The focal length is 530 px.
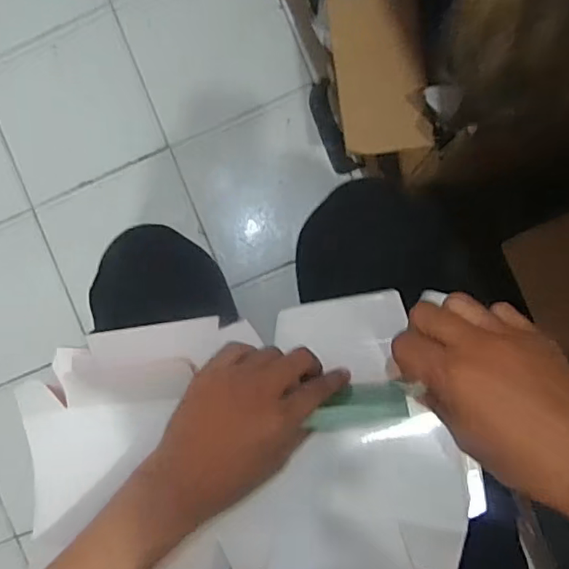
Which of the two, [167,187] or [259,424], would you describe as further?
[167,187]

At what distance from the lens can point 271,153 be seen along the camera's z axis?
1.066 metres

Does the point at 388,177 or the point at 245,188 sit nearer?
the point at 388,177

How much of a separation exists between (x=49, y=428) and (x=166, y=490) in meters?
0.119

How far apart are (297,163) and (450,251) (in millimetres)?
366

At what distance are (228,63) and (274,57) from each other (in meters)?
0.091

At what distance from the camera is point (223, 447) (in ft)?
1.119

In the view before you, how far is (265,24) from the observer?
1.071 m

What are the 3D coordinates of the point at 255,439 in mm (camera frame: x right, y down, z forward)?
(-19, 104, 343)

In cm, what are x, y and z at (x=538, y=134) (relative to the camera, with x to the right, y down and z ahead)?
(32.6, -18.9, 74.4)

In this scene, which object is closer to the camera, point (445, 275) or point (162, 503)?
point (162, 503)

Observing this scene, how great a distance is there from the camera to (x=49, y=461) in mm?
384

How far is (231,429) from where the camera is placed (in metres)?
0.344

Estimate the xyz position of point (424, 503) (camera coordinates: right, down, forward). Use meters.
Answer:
(0.100, 0.158, 0.375)

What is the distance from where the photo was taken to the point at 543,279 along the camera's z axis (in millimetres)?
746

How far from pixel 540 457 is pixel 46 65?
1.137m

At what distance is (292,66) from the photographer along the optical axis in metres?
1.066

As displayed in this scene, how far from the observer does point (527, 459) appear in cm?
28.7

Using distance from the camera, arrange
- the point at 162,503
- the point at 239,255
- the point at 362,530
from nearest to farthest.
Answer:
1. the point at 162,503
2. the point at 362,530
3. the point at 239,255

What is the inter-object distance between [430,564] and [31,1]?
1.218m

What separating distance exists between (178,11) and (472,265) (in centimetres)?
74.7

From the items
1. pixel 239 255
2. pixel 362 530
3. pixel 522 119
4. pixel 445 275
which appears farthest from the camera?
pixel 239 255

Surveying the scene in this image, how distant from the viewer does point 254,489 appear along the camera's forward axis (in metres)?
0.341
